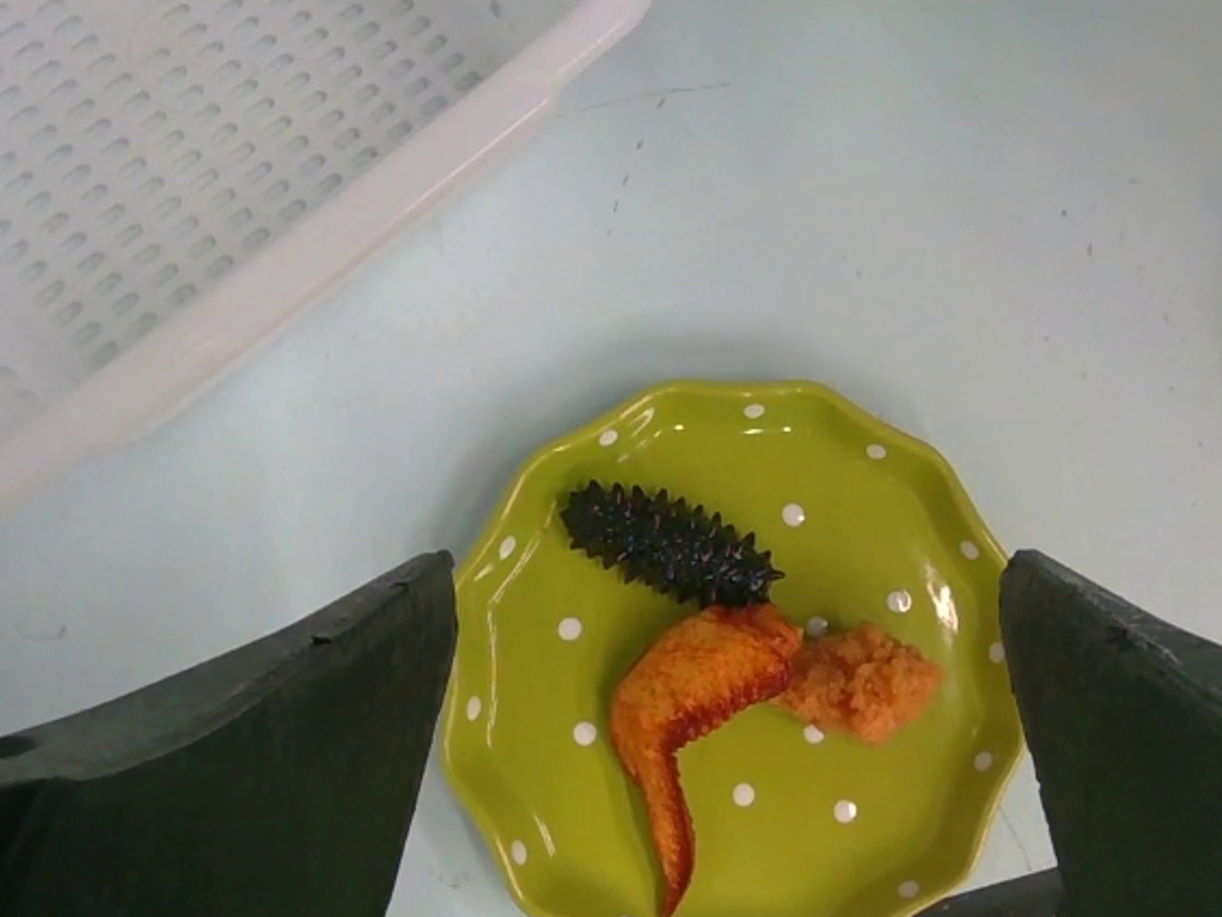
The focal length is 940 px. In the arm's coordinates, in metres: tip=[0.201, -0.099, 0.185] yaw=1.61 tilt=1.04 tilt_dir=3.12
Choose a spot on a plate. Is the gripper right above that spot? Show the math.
Plate: pixel (841, 824)
Going straight down, the gripper lands at: (687, 593)
Gap right in the image ≈ 0.053 m
Gap up in the image ≈ -0.077 m
Image right, in the arm's axes = (cos(yaw), sin(yaw)) = (cos(1.61), sin(1.61)) = (-0.039, 0.999)
Image up, in the arm's axes = (-sin(yaw), cos(yaw)) = (-0.999, -0.039)
Move = gap right · image right + gap up · image up = 0.053 · (-0.039, 0.999) + (-0.077) · (-0.999, -0.039) = (0.075, 0.056) m
New position = tip + move = (0.201, -0.099) + (0.075, 0.056) = (0.276, -0.043) m
Length of the move = √(0.075² + 0.056²) = 0.094 m
Lined up (within 0.02 m)? 0.094 ≥ 0.02, so no
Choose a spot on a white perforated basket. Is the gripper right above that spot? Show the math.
White perforated basket: pixel (139, 120)
Going straight down, the gripper lands at: (687, 593)
Gap right in the image ≈ -0.194 m
Gap up in the image ≈ 0.167 m
Image right, in the arm's axes = (cos(yaw), sin(yaw)) = (cos(1.61), sin(1.61)) = (-0.039, 0.999)
Image up, in the arm's axes = (-sin(yaw), cos(yaw)) = (-0.999, -0.039)
Move = gap right · image right + gap up · image up = -0.194 · (-0.039, 0.999) + 0.167 · (-0.999, -0.039) = (-0.159, -0.200) m
New position = tip + move = (0.201, -0.099) + (-0.159, -0.200) = (0.042, -0.299) m
Length of the move = √((-0.159)² + (-0.200)²) = 0.256 m
Lined up (within 0.02 m)? 0.256 ≥ 0.02, so no
